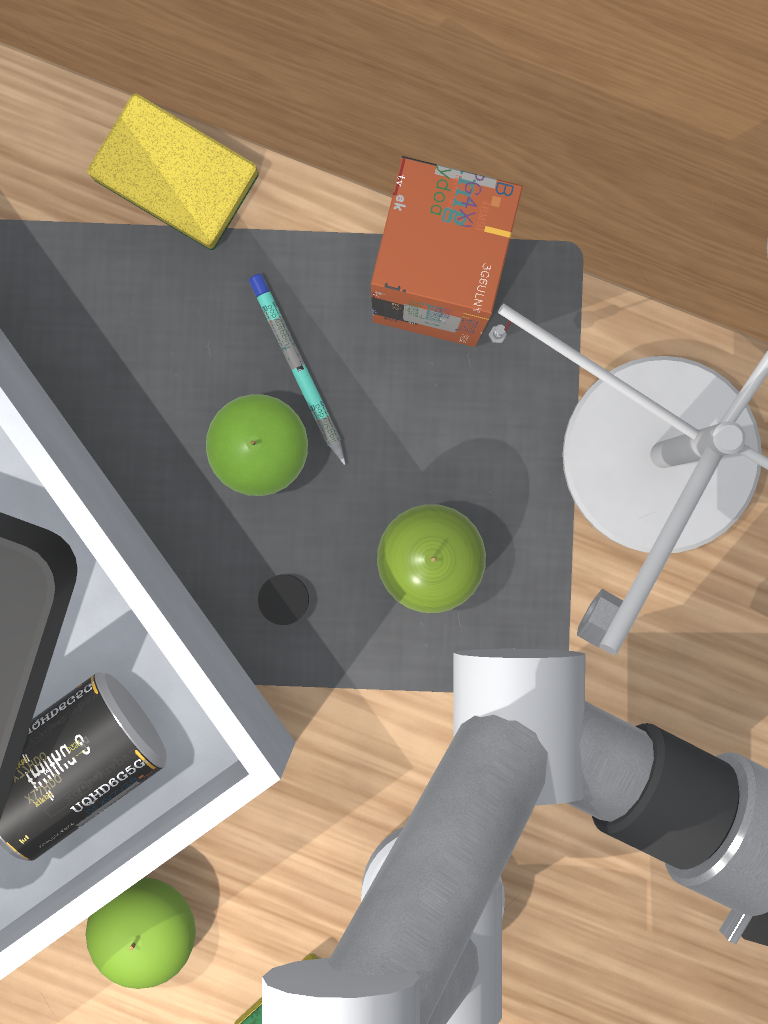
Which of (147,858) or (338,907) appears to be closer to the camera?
(147,858)

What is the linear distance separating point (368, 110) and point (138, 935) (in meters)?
1.133

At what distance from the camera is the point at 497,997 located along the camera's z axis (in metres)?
0.975

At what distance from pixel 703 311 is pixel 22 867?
1.103m

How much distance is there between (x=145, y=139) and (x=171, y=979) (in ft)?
1.806

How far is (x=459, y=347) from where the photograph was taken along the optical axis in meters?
1.158

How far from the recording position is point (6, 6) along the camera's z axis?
77.22 inches

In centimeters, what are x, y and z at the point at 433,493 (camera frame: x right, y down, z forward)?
(3.3, -1.2, 115.7)

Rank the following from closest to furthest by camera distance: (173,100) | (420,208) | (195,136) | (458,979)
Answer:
(458,979) < (420,208) < (195,136) < (173,100)

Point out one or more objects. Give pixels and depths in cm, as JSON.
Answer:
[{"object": "cap", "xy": [283, 599], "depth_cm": 114.3}, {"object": "can", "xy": [77, 765], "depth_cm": 107.9}]

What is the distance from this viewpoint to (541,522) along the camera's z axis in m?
1.157

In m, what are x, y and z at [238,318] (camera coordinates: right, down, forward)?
(-0.096, -0.128, 1.158)

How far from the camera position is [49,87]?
116.0cm

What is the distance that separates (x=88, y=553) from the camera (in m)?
1.154

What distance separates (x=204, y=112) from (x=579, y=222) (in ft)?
1.437

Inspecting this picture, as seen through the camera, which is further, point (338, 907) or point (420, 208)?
point (338, 907)

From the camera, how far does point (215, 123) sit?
196.0 cm

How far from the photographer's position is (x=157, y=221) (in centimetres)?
115.9
